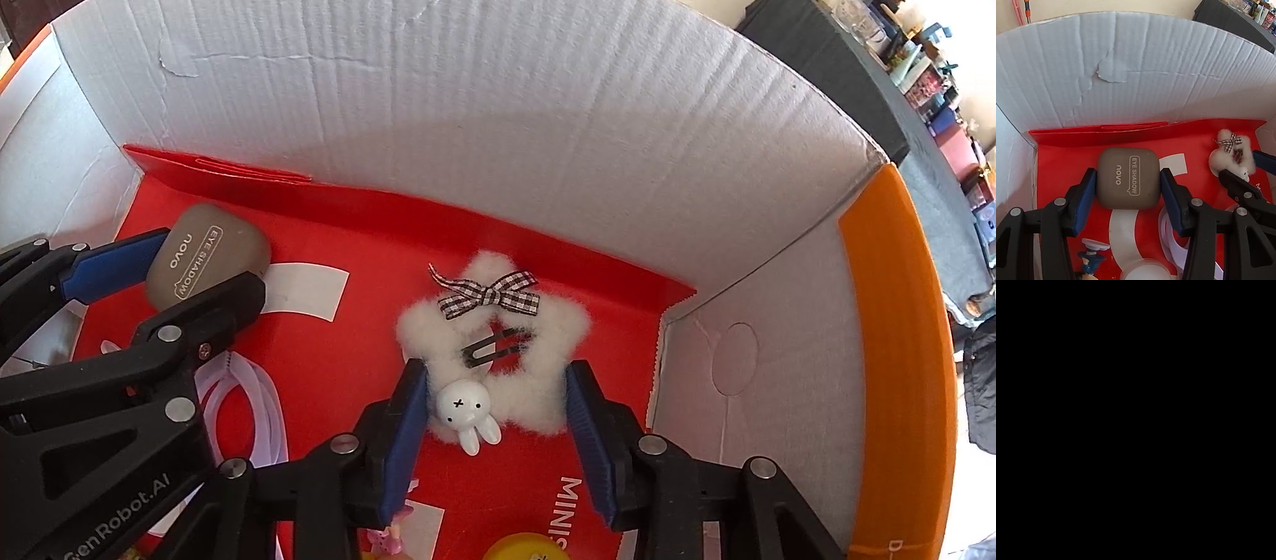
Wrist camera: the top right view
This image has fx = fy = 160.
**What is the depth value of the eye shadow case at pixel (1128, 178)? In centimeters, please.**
Depth: 10.8 centimeters.

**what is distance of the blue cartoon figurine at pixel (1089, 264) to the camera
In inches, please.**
Maybe 3.1 inches.

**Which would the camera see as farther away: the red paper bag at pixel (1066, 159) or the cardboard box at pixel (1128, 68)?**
The farther one is the red paper bag.

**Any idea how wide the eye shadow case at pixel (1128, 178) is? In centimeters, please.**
4.5 centimeters, roughly.

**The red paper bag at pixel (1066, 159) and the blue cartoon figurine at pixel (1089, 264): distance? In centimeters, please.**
Close to 8.9 centimeters.

